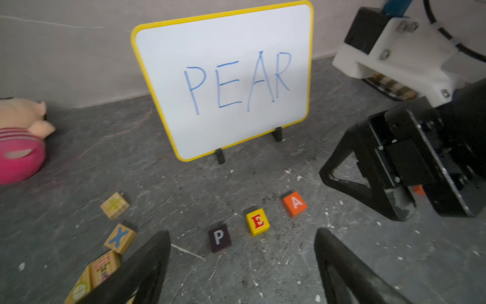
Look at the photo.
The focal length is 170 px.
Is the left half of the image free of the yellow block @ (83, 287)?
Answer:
no
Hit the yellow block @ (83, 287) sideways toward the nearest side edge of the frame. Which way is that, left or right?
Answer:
left
